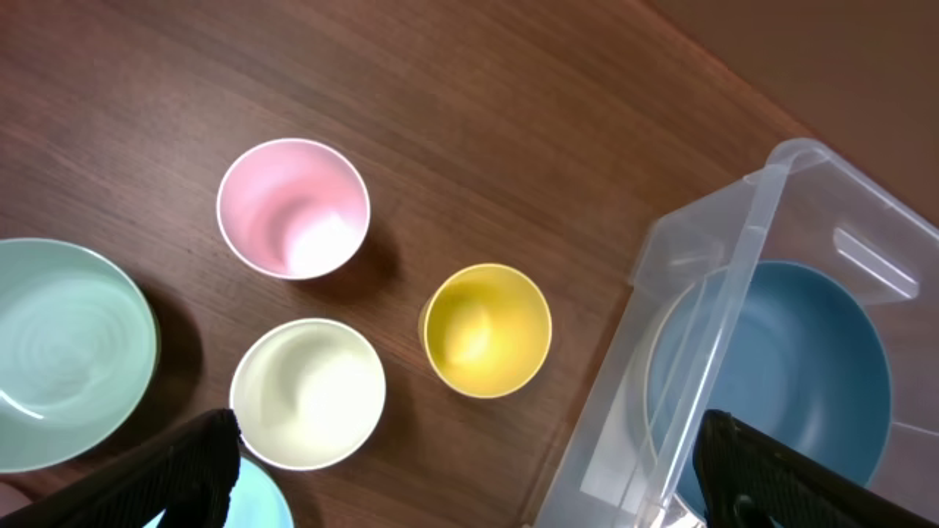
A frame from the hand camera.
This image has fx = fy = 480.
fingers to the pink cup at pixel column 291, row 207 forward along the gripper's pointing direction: 241mm
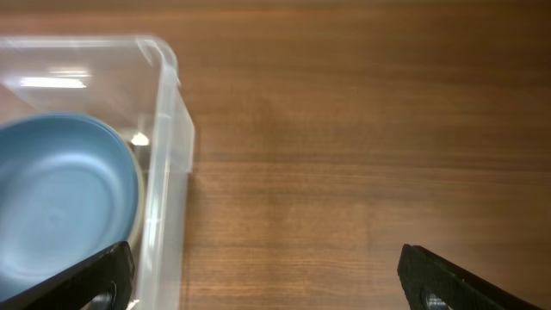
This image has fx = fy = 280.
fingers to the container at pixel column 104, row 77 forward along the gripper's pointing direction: 209mm
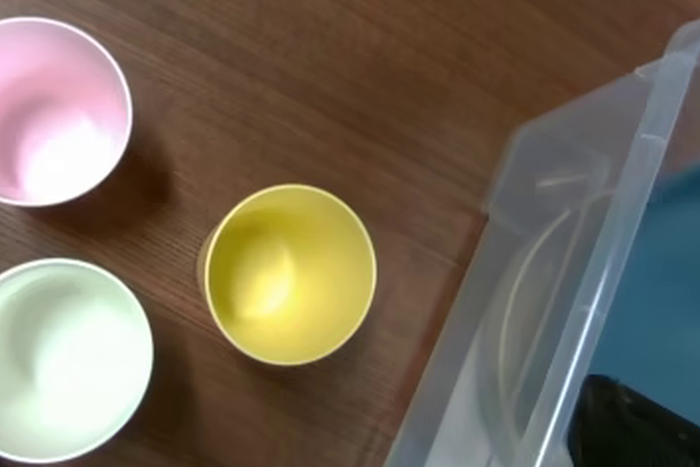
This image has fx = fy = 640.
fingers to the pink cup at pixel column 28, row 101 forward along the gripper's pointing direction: 241mm
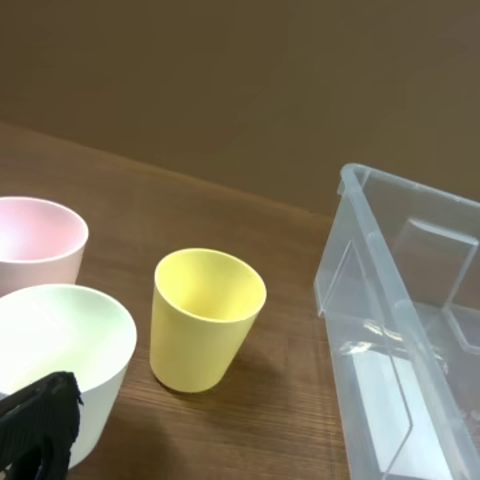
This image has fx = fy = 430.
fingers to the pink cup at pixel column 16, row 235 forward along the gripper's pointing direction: 206mm
